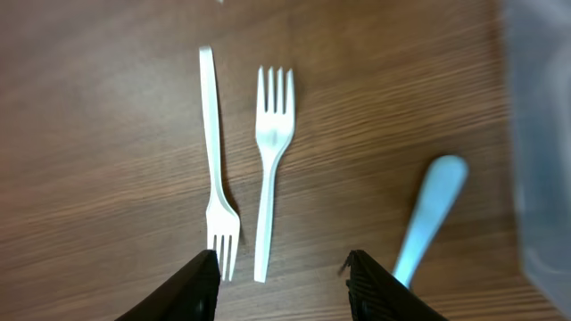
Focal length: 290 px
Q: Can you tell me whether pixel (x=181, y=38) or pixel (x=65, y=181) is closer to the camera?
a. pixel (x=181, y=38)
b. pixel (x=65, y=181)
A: a.
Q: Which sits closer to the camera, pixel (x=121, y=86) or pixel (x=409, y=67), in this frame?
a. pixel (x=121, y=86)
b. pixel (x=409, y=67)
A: b.
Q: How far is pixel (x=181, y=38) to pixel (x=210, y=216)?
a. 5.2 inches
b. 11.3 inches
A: a.
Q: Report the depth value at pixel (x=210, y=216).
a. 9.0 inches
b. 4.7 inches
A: a.
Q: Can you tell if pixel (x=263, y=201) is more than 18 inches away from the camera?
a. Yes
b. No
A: b.
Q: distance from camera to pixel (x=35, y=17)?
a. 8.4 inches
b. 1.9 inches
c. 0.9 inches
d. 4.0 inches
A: a.
